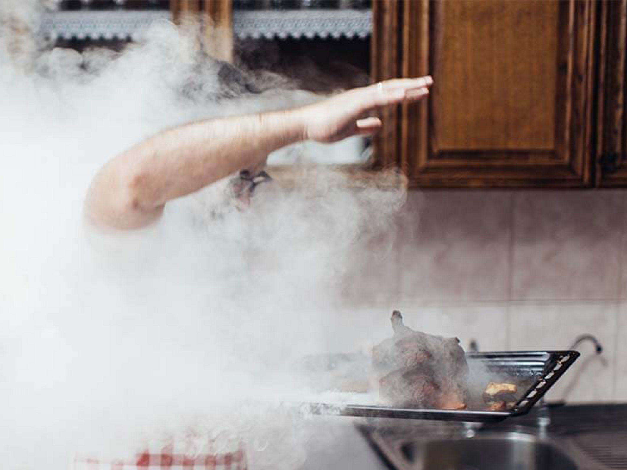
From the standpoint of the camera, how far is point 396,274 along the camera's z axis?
2.42m

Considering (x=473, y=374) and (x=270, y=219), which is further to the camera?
(x=270, y=219)

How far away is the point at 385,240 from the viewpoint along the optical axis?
2401mm

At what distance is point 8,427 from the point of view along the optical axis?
157 centimetres

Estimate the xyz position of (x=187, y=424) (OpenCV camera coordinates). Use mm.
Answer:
(-235, 353, 1441)

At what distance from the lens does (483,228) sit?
2444 mm

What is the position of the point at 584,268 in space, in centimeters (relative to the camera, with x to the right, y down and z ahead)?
(87, 11, 251)

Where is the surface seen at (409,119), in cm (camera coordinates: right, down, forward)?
(24, -29, 195)

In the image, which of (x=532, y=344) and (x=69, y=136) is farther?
(x=532, y=344)

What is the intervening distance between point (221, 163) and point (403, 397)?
50 cm

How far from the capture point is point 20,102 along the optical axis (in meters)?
1.73

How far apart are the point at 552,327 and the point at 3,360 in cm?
169

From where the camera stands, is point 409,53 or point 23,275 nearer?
point 23,275

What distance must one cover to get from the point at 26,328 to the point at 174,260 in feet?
1.04

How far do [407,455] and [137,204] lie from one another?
1.21 m

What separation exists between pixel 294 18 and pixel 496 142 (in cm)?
60

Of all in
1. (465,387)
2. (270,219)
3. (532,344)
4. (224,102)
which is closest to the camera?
(465,387)

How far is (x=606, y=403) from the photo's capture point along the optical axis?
8.27 feet

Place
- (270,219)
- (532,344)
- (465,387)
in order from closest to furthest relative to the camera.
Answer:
(465,387) → (270,219) → (532,344)

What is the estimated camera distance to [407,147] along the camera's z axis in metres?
1.96

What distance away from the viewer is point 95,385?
4.96 feet

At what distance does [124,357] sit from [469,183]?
3.17ft

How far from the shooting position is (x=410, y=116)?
1.95m
